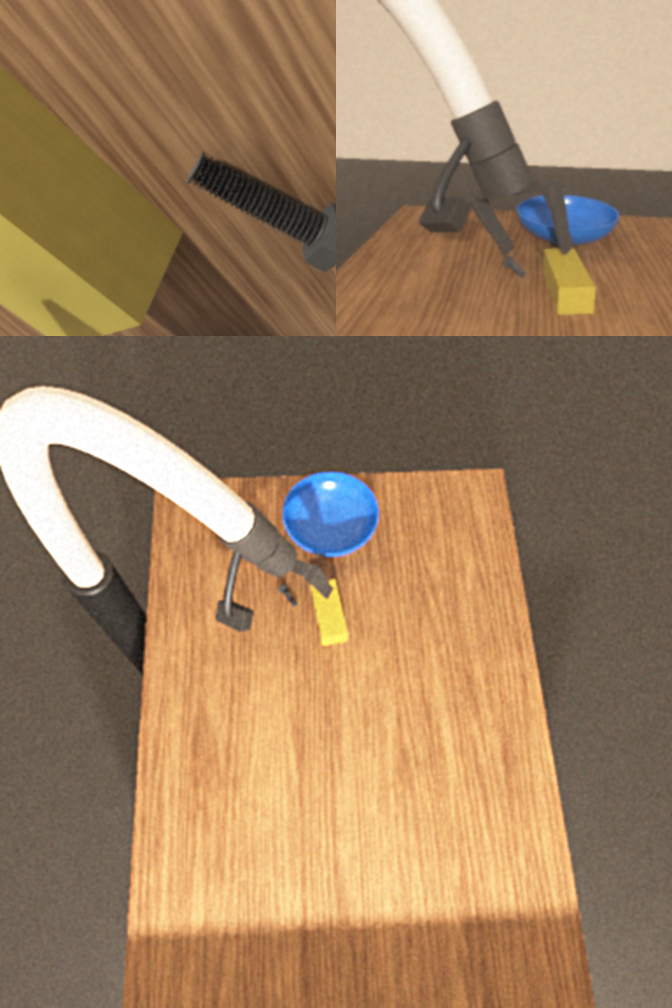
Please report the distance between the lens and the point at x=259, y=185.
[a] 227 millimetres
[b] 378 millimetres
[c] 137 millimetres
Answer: [c]
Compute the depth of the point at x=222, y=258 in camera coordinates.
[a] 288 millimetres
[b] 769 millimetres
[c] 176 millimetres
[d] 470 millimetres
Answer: [c]
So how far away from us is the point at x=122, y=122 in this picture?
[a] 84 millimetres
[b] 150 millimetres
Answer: [b]
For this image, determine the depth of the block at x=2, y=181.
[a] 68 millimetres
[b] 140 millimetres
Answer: [b]
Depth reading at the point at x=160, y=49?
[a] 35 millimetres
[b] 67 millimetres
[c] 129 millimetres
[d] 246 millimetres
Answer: [c]
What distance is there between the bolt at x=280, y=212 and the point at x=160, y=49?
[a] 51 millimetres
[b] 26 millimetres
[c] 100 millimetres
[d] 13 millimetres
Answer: [a]
